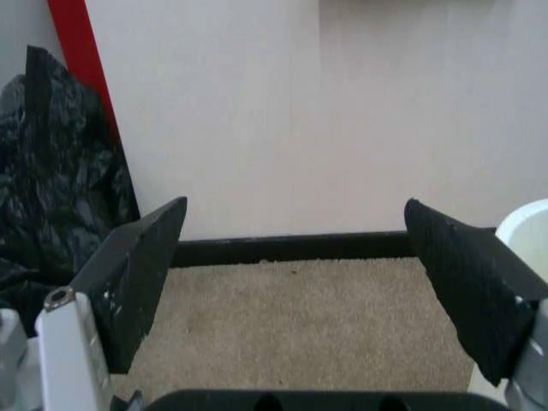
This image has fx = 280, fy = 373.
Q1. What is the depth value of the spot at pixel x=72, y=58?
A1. 60.4cm

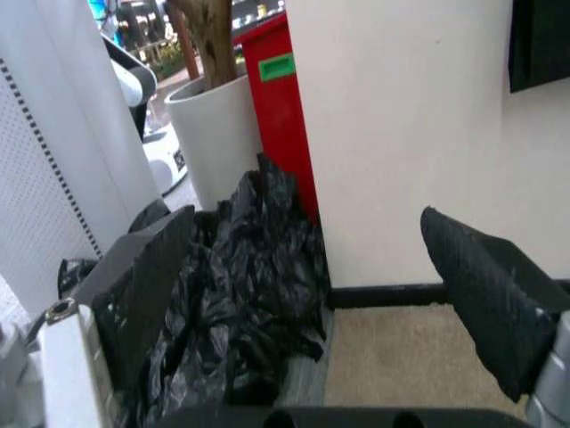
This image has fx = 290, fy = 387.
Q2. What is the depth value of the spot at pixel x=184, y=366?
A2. 58.6cm

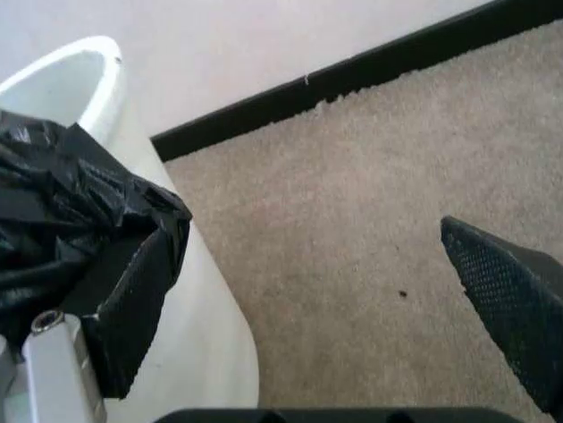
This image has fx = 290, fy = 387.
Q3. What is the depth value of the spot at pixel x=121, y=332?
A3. 7.3cm

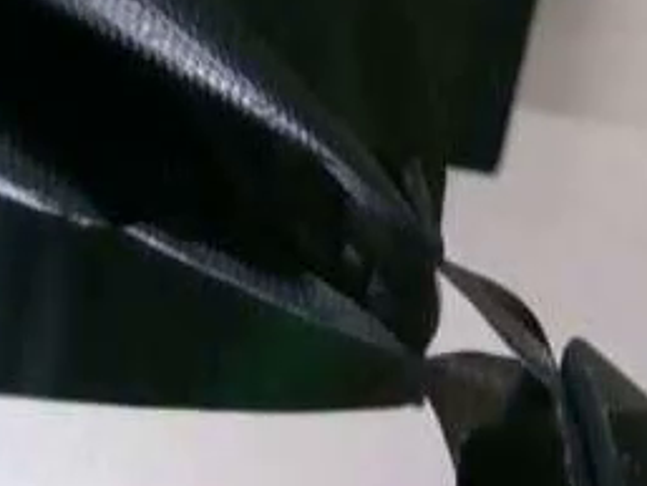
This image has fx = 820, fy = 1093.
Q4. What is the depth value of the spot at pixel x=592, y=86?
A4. 38.3cm

